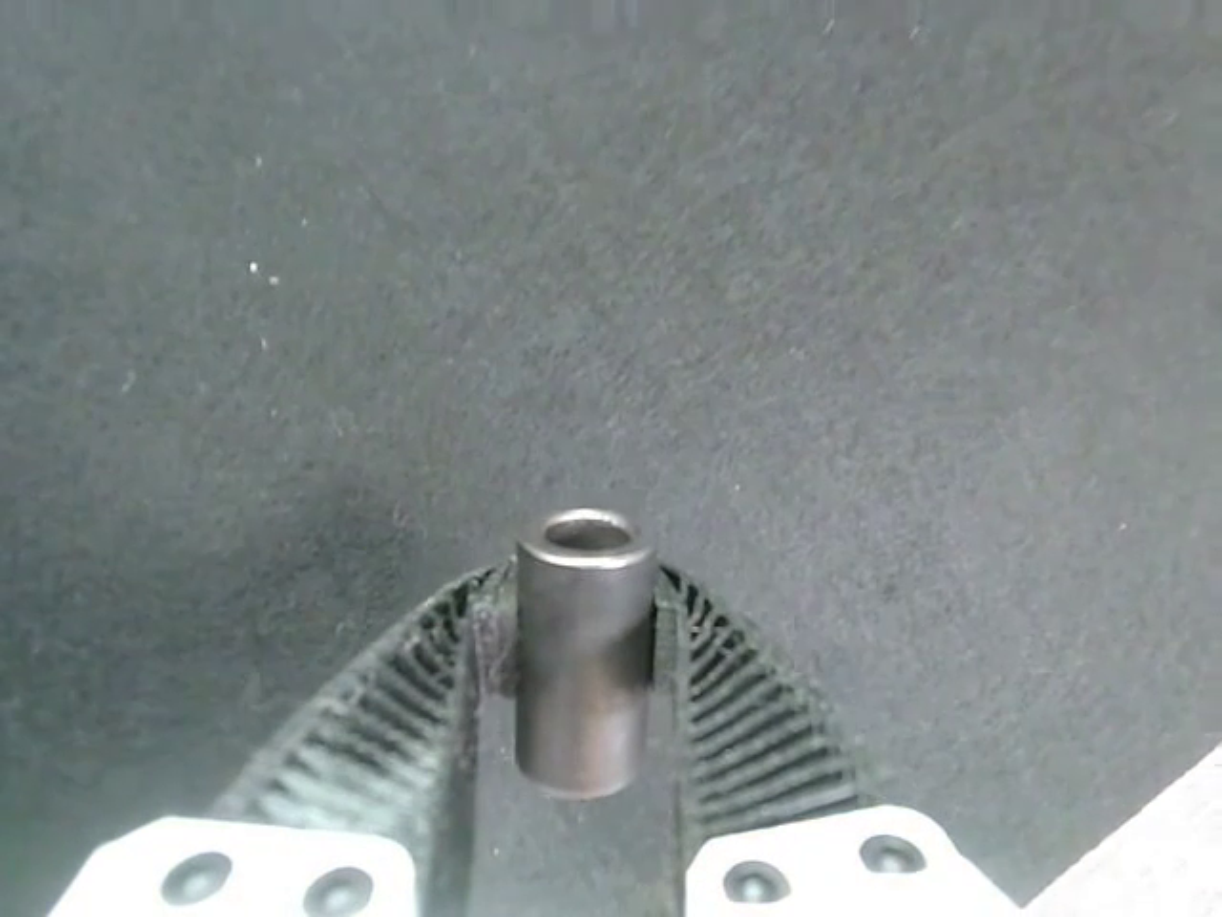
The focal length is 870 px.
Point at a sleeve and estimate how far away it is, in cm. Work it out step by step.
Position in the image: (583, 673)
Opposite edges: (516, 650), (651, 657)
Size in the image = √((651 - 516)² + (657 - 650)²) = 135 px
Real size ≈ 1.9 cm
Distance from the camera = focal length × real size / size in the image = 870 × 1.9 / 135 = 12.2 cm
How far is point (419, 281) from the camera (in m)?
0.17
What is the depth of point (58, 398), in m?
0.16
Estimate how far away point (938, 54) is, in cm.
20.3
